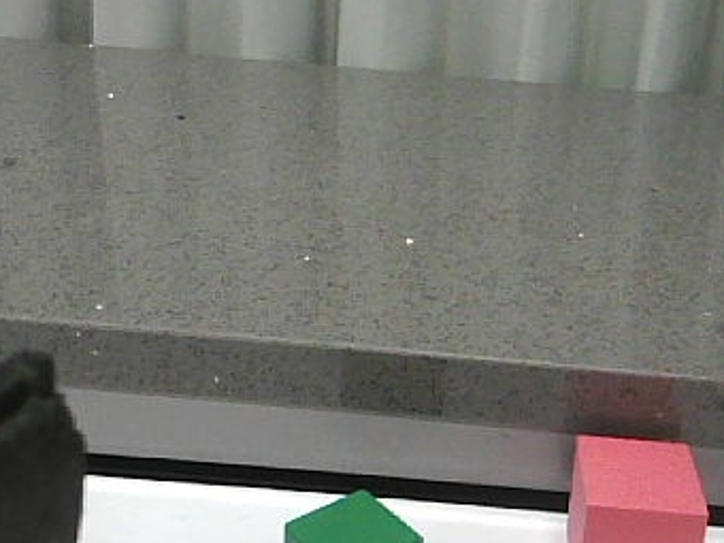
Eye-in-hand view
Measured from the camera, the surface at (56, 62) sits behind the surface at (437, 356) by 0.562 m.
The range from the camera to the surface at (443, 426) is 0.590 m.
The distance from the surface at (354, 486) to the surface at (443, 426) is 0.068 m.
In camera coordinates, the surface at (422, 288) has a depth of 0.643 m.
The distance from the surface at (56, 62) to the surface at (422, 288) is 0.649 m.
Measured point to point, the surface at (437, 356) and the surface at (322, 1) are 0.736 m apart.
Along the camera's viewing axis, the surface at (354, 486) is 0.617 m out.
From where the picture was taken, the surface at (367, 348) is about 0.576 m away.
